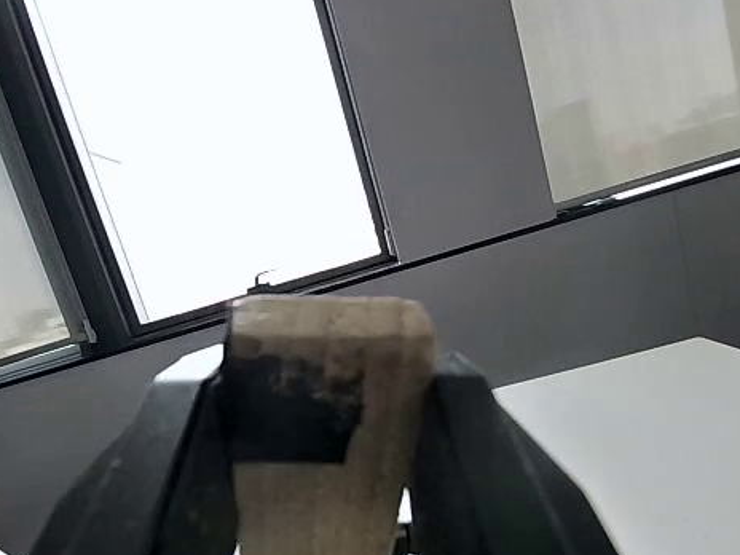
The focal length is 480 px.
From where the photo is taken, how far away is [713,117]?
1.550 m

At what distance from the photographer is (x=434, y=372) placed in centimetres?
7.5

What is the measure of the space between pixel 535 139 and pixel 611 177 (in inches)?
11.93

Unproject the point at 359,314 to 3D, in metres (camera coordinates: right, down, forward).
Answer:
(-0.002, 0.006, 0.076)

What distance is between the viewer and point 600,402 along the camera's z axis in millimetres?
742

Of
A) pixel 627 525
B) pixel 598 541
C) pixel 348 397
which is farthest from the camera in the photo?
pixel 627 525

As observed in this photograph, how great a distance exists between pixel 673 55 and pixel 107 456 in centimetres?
185.4

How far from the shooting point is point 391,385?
7.5 centimetres

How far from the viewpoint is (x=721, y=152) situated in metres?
1.557

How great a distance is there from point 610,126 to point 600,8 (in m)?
0.328

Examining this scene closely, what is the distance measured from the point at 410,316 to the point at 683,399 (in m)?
0.761

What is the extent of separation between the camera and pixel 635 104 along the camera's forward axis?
61.03 inches

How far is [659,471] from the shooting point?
54.4cm

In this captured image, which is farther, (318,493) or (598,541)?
(318,493)

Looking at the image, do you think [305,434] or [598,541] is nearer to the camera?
[598,541]

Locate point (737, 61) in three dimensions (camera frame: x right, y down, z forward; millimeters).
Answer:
(1050, -613, 1536)

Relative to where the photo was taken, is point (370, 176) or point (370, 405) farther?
point (370, 176)

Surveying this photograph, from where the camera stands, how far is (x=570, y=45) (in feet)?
5.050

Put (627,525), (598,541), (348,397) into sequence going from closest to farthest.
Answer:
(598,541) < (348,397) < (627,525)

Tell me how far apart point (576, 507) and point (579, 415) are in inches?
29.09

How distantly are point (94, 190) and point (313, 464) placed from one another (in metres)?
1.755

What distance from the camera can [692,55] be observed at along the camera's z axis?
1.537m

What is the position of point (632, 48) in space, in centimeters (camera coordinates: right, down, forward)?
(75.4, -65.5, 153.8)
